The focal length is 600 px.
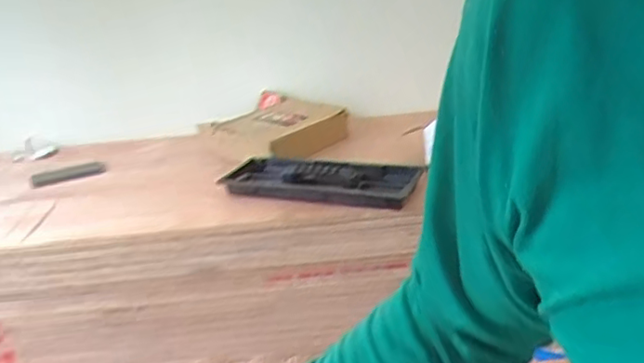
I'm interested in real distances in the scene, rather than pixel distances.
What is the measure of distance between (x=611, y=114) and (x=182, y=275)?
0.981 metres

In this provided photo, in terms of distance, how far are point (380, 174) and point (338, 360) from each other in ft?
2.369

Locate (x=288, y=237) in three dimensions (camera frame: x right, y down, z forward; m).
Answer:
(-0.061, 0.102, 1.084)

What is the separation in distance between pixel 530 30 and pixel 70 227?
1.047 metres

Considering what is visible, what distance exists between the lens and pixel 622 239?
21.6cm

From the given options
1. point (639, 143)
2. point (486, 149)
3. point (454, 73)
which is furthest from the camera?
point (454, 73)

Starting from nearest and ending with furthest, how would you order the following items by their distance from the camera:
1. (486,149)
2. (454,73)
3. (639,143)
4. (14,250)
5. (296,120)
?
1. (639,143)
2. (486,149)
3. (454,73)
4. (14,250)
5. (296,120)

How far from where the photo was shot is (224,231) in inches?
42.50

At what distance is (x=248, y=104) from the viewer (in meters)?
1.578

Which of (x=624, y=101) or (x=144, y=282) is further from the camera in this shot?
(x=144, y=282)

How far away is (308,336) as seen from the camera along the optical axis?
115.0 cm

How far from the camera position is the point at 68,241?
1.063m

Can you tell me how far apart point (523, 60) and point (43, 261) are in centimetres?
102.1

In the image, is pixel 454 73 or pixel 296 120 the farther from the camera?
pixel 296 120

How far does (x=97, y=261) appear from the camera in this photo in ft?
3.510

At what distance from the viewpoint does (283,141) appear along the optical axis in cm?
127.9

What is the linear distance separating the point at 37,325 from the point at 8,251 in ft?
0.500

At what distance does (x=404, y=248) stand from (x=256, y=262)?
0.908ft

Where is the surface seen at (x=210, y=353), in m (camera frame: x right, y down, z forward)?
(-0.216, 0.331, 1.152)

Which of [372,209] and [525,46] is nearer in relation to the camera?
[525,46]

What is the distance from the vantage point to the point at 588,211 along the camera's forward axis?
0.226 m

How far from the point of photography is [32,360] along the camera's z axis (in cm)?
111.7

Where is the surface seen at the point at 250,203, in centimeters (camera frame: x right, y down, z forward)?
(-13.4, 4.1, 111.9)
